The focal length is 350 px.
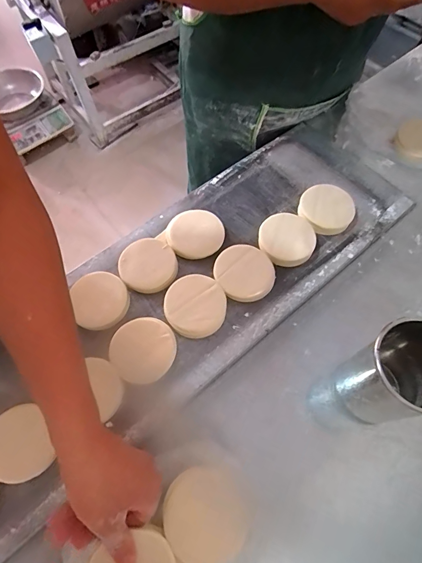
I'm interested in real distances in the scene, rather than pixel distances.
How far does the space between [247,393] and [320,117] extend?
57.0 cm

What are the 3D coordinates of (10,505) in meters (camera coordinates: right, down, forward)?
(-0.235, 0.263, 0.410)

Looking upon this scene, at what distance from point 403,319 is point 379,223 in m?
0.272

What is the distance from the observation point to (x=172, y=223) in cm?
56.0

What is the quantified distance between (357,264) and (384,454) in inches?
10.74

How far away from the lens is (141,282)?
0.518m

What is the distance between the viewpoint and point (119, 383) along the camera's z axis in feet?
1.524

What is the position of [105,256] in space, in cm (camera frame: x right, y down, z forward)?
(-16.8, -4.0, 55.8)

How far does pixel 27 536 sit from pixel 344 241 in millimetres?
584

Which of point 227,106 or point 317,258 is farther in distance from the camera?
point 227,106

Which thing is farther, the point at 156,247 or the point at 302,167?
the point at 302,167

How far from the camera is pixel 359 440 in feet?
1.473

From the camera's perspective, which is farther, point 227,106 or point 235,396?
point 227,106

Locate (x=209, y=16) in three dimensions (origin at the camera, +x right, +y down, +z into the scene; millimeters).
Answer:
(-3, -394, 519)

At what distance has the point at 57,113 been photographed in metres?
1.746

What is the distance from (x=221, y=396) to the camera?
473 mm

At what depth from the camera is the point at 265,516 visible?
0.411m

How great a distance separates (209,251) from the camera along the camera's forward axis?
0.540 metres

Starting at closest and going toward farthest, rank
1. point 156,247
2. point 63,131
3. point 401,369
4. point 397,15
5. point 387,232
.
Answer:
point 401,369 → point 156,247 → point 387,232 → point 397,15 → point 63,131

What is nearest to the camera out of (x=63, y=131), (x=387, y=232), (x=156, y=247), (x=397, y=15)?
(x=156, y=247)

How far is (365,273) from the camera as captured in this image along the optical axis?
0.559 metres

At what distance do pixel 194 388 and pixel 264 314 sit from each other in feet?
0.470

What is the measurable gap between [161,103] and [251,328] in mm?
1709
